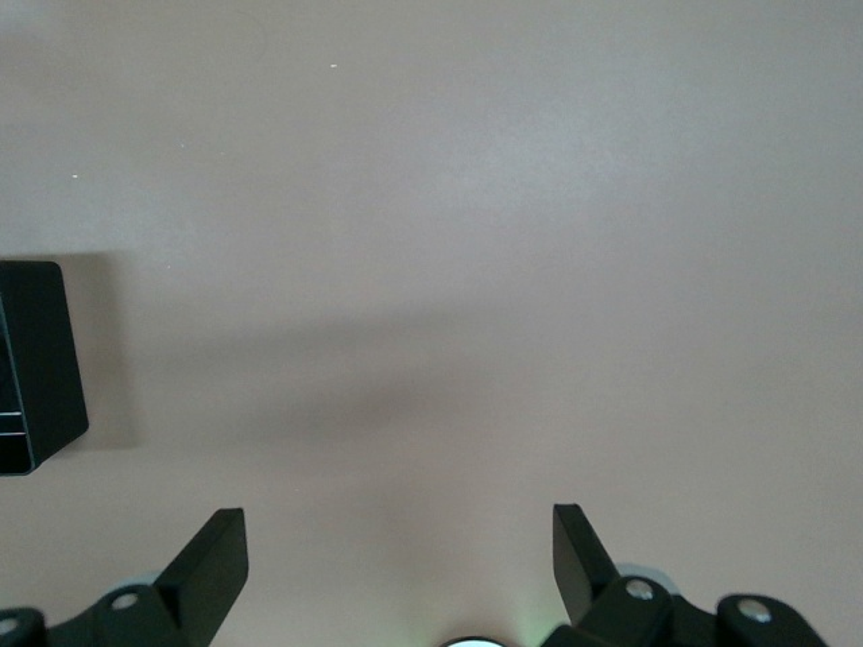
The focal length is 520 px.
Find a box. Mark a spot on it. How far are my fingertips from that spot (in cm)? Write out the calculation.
Where the fingertips would meet: pixel (400, 515), depth ≈ 16.4 cm
Box: pixel (34, 356), depth ≈ 57.6 cm
Ahead = object depth − fingertip depth = 57.6 − 16.4 = 41.2 cm
Right of the fingertips ≈ -43.6 cm
Down from the fingertips ≈ -2.5 cm
Distance = √(ahead² + right² + down²) = √(41.2² + (-43.6)² + (-2.5)²) = 60.0 cm
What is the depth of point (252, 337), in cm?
63.6
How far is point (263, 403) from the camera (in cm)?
65.3
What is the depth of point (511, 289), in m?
0.608
